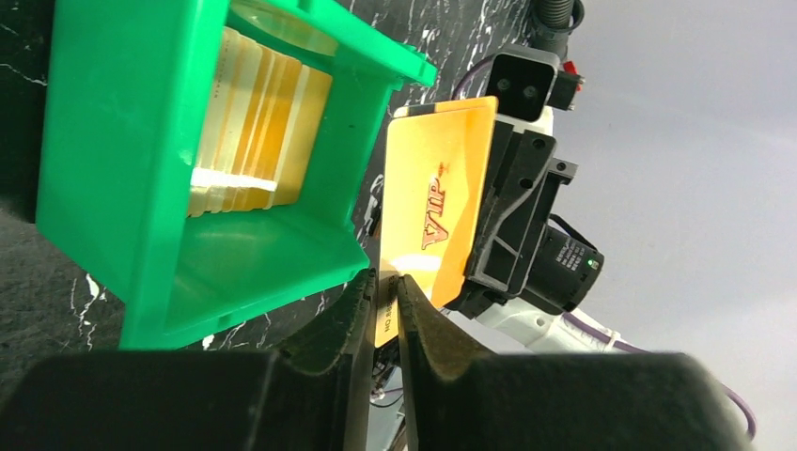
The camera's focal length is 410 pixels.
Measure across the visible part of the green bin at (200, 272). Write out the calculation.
True size ~ 15.7 cm
Edges: (40, 174), (362, 174)
Size in the image = 362 - 40 = 322 px
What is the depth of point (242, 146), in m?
0.205
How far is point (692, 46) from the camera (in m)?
0.713
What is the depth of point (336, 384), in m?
0.065
